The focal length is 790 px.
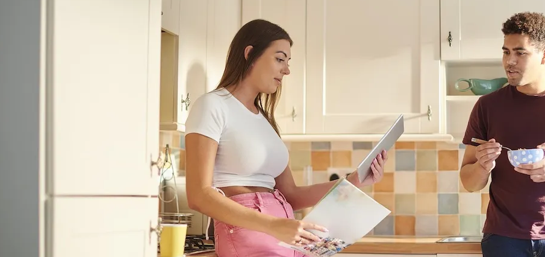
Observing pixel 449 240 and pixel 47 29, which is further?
pixel 449 240

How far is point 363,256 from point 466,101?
0.95 m

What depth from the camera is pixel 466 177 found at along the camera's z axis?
9.05 ft

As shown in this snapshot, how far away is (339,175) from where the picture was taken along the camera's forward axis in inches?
157

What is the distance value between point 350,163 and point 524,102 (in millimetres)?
1420

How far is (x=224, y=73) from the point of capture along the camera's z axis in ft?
8.38

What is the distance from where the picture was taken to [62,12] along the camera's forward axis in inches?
71.8

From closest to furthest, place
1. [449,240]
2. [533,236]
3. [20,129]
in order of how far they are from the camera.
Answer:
[20,129], [533,236], [449,240]

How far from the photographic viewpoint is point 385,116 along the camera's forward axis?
363 centimetres

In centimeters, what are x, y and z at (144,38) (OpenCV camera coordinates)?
(-36, -25, 226)

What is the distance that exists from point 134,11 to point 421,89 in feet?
5.79

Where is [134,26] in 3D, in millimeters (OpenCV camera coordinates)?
(-377, -280, 2201)

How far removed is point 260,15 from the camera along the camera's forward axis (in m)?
3.81

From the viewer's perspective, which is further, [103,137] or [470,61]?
[470,61]

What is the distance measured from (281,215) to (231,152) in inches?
9.9

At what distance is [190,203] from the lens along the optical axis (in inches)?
92.4

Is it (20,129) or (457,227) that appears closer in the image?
(20,129)

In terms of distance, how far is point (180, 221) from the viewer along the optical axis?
3167 mm

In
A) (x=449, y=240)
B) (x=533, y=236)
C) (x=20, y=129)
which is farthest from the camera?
(x=449, y=240)

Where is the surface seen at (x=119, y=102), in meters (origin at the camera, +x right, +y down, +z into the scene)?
(-0.40, -0.07, 2.10)

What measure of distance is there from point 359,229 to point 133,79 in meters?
0.75

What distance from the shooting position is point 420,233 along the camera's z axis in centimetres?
392

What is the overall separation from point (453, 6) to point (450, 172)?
2.77 ft
